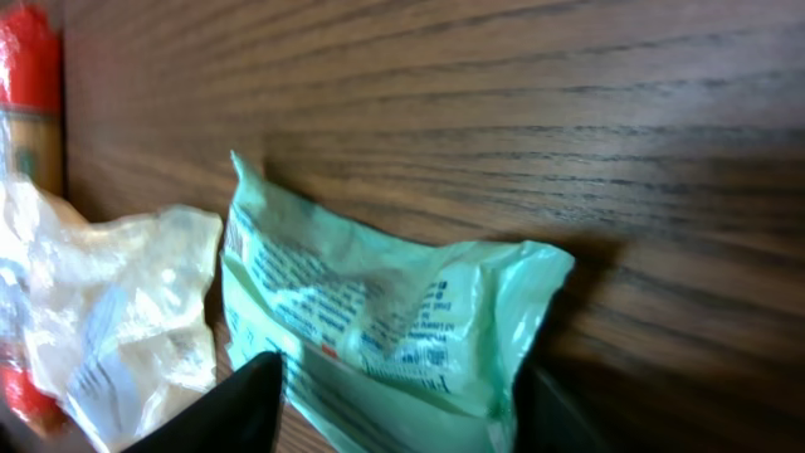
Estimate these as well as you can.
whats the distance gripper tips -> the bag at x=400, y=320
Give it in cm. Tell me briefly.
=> About 1.4 cm from the bag at x=400, y=320.
